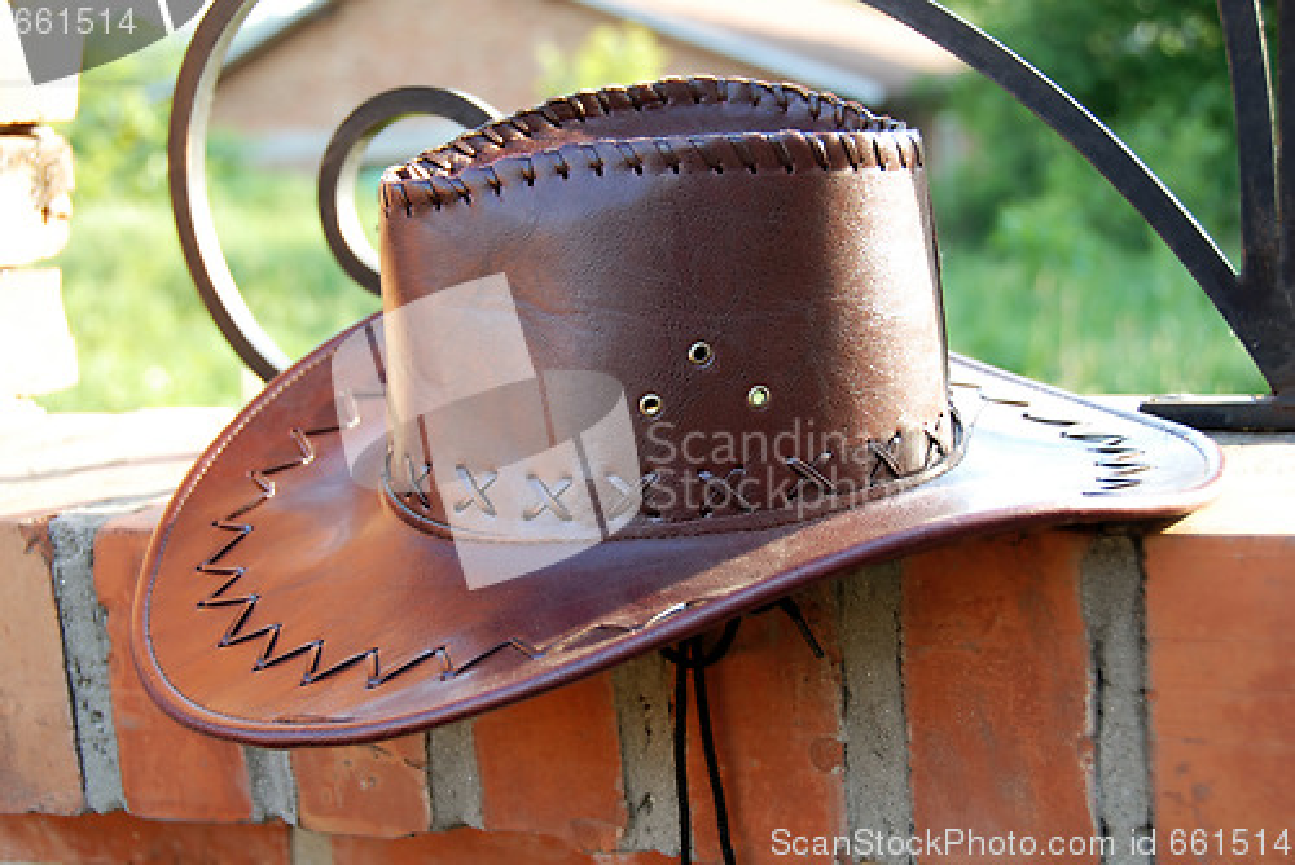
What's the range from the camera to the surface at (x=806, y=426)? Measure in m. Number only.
0.648
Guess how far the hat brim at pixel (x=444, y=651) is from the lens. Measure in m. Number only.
0.613
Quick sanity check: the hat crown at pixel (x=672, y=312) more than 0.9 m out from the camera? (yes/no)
No.
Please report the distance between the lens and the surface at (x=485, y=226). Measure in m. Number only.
0.650
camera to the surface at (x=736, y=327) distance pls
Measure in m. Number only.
0.640
